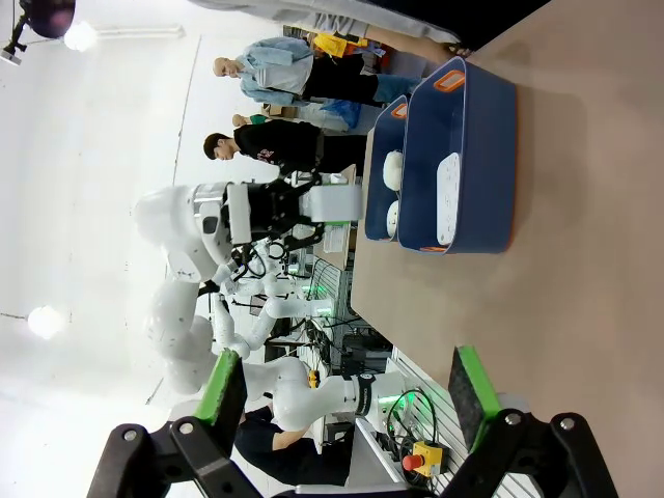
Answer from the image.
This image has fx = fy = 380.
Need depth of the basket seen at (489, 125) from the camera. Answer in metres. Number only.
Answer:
0.435
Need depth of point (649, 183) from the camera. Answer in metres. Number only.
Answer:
0.251
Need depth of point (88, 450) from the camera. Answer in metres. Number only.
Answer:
2.956
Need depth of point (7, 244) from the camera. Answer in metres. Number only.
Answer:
4.000
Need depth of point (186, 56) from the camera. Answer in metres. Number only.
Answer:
4.682
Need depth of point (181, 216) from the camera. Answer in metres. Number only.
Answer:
0.540
